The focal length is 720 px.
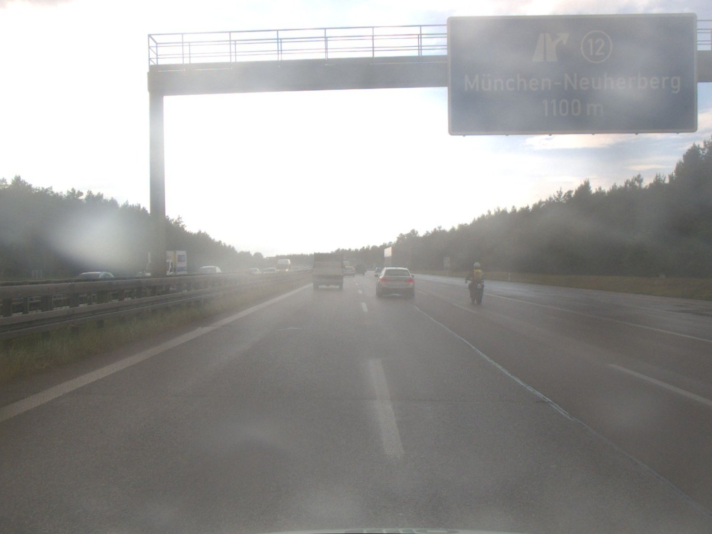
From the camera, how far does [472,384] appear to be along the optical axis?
31.7 ft

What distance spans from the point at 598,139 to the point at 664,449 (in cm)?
1792

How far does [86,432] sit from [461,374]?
5.72 m

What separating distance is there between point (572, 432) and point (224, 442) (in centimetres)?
325

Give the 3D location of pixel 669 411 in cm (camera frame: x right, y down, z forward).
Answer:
(352, 155, 805)

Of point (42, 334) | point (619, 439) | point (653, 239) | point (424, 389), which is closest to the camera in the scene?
point (619, 439)

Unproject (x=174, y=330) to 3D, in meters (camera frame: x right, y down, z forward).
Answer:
(-4.34, 1.44, 17.25)

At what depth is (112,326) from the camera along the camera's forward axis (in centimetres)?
1530

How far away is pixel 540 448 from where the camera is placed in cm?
619

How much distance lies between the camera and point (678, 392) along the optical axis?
361 inches

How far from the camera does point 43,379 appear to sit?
9833 mm

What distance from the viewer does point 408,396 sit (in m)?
8.76

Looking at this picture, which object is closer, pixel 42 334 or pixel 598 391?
pixel 598 391

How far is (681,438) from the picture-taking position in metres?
6.65

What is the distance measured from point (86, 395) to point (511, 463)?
17.2ft

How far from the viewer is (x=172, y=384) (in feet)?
31.5

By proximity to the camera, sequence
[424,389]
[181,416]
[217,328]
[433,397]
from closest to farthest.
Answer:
[181,416], [433,397], [424,389], [217,328]

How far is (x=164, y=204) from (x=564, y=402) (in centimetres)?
1729

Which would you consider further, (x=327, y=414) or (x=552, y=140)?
(x=552, y=140)

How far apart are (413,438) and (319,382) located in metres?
3.29

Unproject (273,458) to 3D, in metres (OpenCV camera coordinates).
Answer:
(-0.68, 1.50, 5.93)

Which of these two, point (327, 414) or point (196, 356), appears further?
point (196, 356)

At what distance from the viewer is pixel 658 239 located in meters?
46.4
